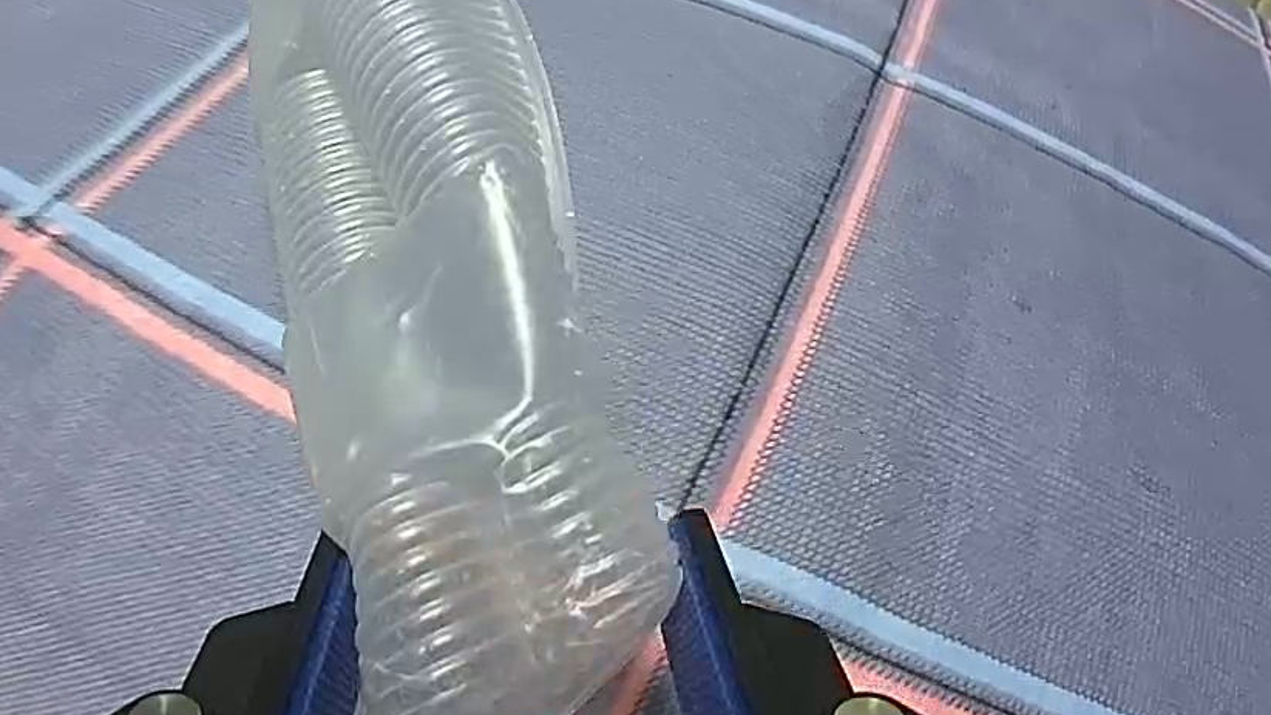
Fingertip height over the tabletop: 2.2 cm.
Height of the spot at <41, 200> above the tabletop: 0.0 cm.
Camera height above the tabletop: 14.6 cm.
